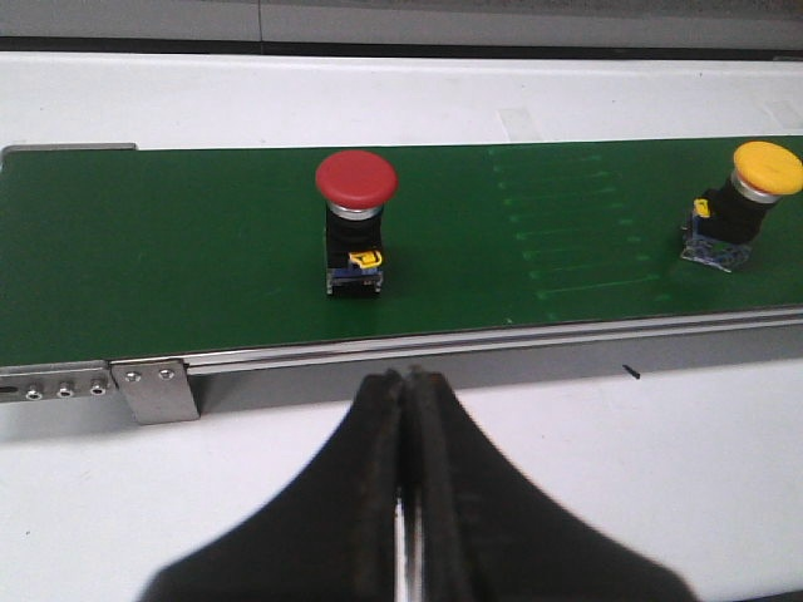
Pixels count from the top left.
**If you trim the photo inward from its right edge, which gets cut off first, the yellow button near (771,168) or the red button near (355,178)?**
the yellow button

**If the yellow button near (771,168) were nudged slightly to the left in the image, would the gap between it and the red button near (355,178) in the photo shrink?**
yes

